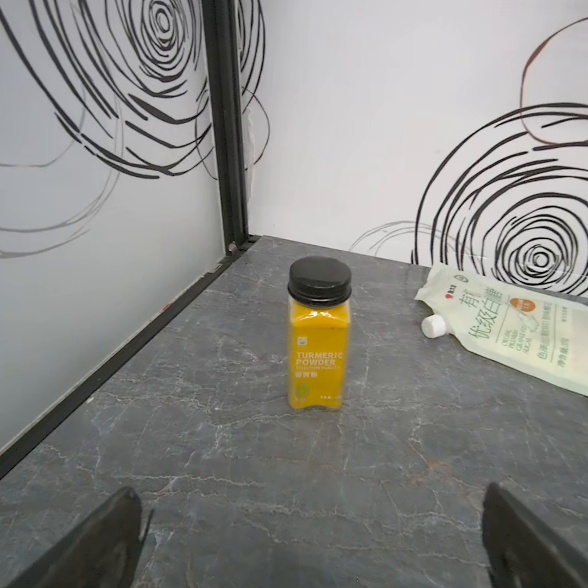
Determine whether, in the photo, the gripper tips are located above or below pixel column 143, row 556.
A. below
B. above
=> B.
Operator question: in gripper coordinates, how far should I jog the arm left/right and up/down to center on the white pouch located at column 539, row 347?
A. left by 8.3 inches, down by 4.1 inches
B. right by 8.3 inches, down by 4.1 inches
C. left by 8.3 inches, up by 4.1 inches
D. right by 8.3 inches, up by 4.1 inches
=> B.
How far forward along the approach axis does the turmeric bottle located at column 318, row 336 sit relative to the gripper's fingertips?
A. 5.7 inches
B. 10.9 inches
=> A.
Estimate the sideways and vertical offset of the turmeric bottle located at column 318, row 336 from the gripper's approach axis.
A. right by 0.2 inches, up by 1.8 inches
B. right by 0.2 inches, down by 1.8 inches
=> B.
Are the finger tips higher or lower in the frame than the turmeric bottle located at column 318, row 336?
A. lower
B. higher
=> A.
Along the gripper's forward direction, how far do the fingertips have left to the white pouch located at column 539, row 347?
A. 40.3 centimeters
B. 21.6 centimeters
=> B.
